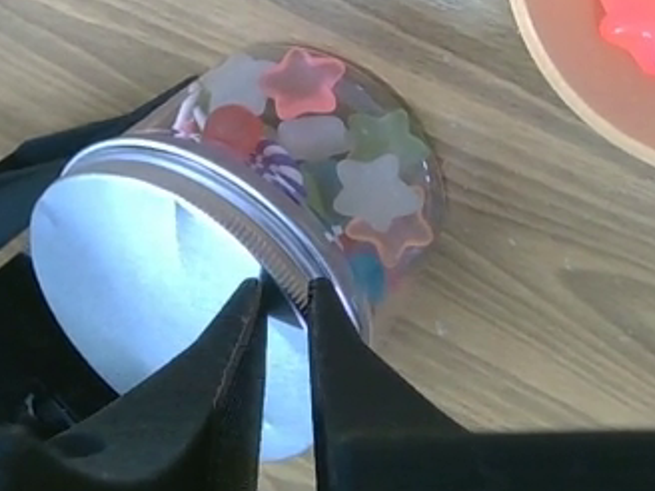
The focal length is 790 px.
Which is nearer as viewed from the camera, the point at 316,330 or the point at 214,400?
the point at 214,400

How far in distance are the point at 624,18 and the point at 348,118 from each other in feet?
0.212

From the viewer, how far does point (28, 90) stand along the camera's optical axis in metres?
0.257

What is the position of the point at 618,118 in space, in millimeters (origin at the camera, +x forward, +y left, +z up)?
(128, -48, 21)

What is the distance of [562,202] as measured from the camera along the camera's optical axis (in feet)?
0.626

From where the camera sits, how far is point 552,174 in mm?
187

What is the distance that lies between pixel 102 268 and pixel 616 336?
0.131 meters

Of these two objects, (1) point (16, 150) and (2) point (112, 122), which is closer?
(2) point (112, 122)

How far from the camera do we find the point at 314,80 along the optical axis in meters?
0.182

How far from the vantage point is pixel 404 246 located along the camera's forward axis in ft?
0.600

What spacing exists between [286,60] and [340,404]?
0.386 feet

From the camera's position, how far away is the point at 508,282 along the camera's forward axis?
0.213 metres

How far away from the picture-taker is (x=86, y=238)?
170 mm

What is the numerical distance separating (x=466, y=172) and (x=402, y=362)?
3.08 inches

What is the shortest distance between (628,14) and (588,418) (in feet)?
0.426

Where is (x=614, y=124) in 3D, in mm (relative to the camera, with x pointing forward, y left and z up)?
(127, -46, 20)

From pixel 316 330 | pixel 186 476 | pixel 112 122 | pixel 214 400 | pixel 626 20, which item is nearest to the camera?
pixel 186 476

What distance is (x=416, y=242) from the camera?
0.617 ft

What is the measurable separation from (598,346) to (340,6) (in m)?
0.112

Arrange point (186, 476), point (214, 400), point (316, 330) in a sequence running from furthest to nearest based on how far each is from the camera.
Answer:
1. point (316, 330)
2. point (214, 400)
3. point (186, 476)

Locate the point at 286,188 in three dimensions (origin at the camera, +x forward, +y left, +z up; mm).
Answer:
(160, 8, 12)

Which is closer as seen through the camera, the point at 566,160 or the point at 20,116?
the point at 566,160

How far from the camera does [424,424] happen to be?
83 millimetres
